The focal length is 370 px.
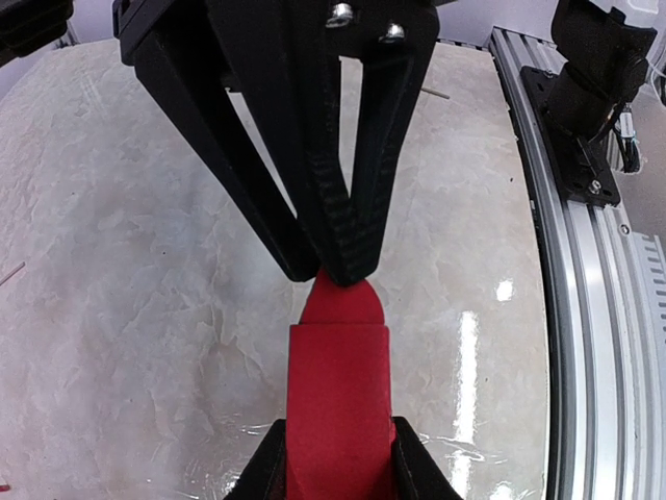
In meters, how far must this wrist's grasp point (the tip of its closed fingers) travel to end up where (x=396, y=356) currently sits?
0.12

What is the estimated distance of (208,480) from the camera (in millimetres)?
173

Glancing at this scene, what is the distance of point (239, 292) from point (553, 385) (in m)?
0.22

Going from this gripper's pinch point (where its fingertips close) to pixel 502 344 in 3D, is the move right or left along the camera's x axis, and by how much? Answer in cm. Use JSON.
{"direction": "right", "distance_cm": 10.7}

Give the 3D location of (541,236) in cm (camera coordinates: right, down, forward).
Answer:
(16.6, -1.1, 26.3)

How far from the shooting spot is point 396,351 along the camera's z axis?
0.21m

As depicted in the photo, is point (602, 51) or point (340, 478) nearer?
point (340, 478)

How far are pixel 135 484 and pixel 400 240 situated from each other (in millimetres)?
236

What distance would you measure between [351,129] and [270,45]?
26.1 cm

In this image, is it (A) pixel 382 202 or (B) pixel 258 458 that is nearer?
(B) pixel 258 458

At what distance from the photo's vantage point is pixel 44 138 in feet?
1.03

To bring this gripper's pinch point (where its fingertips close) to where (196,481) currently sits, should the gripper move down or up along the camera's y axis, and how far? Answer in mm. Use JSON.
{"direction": "down", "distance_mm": 81}

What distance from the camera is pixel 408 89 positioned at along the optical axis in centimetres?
8.8

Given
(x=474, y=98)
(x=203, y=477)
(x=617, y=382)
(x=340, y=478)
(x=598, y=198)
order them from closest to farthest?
(x=340, y=478)
(x=203, y=477)
(x=617, y=382)
(x=598, y=198)
(x=474, y=98)

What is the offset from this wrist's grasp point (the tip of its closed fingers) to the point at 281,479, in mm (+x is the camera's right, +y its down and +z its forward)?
(-13, 0, -24)

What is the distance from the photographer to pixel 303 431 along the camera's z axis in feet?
0.25

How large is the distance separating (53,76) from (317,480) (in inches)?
23.46

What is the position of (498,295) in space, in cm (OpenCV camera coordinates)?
(11.2, 3.0, 23.2)

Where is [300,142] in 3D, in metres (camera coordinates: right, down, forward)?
(-0.007, -0.021, 0.069)

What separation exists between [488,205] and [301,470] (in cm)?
24.9

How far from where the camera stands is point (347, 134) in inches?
11.93

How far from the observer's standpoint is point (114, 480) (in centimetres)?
16.6

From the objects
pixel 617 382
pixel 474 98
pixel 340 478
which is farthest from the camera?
pixel 474 98

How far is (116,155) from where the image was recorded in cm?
29.3

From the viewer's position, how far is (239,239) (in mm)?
250

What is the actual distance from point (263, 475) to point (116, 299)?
0.694ft

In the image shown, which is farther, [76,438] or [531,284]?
[531,284]
